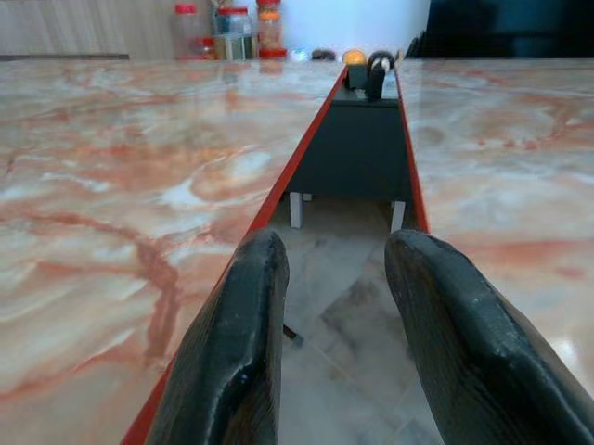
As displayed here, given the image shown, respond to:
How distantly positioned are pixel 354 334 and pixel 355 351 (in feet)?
0.229

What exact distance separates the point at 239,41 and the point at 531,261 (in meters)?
1.366

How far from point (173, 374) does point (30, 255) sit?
18.9cm

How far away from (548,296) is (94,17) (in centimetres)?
131.4

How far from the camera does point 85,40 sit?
44.59 inches

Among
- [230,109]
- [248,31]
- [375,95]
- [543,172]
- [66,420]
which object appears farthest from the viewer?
[248,31]

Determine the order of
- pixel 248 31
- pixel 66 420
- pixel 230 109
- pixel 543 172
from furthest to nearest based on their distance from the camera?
pixel 248 31
pixel 230 109
pixel 543 172
pixel 66 420

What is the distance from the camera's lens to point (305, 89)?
557mm

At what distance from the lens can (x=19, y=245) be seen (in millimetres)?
213

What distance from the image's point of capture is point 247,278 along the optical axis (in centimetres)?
7.1

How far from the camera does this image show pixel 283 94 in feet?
1.733

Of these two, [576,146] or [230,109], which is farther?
[230,109]

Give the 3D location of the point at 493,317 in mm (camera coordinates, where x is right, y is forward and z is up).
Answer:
(33, 61, -16)

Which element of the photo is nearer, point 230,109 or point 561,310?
point 561,310

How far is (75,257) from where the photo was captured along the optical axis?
20.1 centimetres

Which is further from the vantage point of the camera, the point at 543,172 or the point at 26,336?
the point at 543,172

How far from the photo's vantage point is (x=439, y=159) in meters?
0.306

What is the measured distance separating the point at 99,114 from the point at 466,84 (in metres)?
0.517

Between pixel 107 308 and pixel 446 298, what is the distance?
6.00 inches

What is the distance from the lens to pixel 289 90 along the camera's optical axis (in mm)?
552

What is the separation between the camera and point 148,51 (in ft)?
4.172

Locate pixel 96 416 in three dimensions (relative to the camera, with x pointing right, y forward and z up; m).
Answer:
(-0.066, 0.125, -0.066)

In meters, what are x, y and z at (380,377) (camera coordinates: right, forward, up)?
(0.241, 1.018, -0.431)
